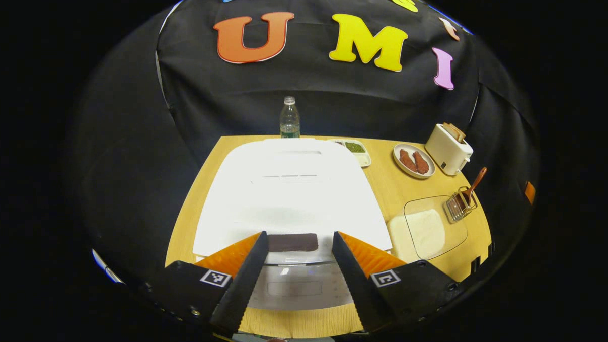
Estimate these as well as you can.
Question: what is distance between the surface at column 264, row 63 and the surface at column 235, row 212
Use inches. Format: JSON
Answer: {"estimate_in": 23.2}

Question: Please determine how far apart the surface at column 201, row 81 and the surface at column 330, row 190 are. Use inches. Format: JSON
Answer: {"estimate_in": 26.4}

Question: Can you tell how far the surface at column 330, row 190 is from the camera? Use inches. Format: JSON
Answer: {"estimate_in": 8.5}

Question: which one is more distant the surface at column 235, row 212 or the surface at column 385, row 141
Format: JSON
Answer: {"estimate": "surface at column 385, row 141"}

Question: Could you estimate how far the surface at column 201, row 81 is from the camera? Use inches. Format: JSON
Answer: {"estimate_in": 17.7}

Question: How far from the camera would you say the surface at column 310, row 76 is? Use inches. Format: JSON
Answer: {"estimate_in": 20.2}

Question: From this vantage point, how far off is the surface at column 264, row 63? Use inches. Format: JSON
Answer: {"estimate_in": 18.1}

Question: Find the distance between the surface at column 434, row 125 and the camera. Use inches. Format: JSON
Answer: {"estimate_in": 24.2}

